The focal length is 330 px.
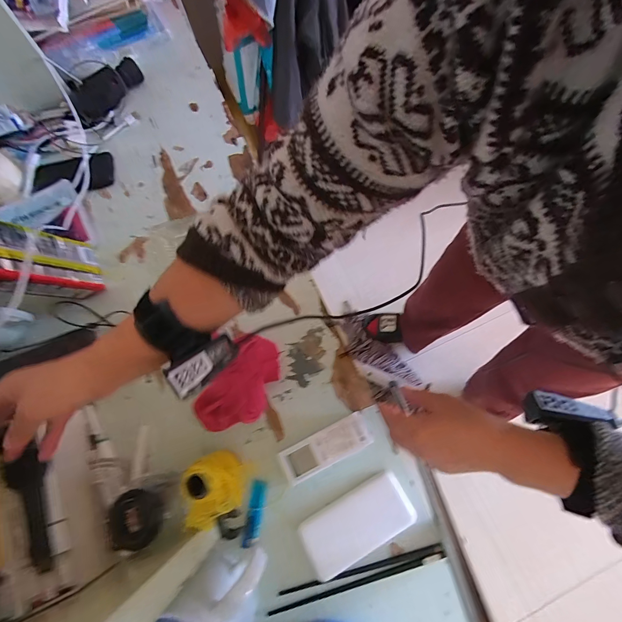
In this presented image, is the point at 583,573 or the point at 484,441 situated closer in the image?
the point at 484,441

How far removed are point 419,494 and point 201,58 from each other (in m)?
0.852

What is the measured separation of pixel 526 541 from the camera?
945 mm

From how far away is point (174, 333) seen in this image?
0.304m

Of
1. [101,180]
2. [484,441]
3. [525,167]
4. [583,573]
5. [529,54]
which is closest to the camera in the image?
[529,54]

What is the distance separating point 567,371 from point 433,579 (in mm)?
459

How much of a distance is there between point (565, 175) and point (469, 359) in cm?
103.3

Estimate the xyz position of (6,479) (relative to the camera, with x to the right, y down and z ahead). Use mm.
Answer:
(-328, 182, 350)

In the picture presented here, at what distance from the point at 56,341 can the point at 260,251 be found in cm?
37.5

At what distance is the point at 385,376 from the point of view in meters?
1.061

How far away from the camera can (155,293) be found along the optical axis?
30.8 centimetres

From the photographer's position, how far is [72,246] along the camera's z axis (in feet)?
1.591

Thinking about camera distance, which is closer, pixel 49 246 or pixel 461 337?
pixel 49 246

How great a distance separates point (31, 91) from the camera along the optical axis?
1.886 feet

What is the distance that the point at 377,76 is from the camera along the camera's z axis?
0.602 ft

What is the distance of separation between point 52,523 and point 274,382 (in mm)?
284

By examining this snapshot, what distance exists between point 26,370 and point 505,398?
0.920m

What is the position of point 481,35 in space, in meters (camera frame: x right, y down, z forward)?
(0.077, -0.124, 0.148)

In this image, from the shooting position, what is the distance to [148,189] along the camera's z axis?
572mm

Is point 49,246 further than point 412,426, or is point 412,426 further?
point 49,246

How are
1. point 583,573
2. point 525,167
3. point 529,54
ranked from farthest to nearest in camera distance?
point 583,573 → point 525,167 → point 529,54

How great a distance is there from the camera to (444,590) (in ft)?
1.267

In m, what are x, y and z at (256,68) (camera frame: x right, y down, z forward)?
(-0.175, -0.769, 1.046)
